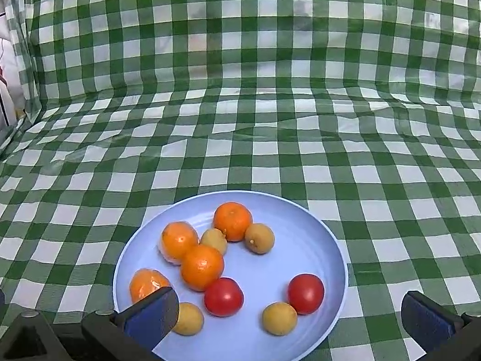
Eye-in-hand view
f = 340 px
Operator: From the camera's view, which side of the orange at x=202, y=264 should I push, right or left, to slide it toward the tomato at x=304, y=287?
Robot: left
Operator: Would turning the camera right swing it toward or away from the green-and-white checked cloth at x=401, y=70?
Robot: toward
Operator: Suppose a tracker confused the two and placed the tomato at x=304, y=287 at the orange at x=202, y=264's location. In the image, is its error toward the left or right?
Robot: left
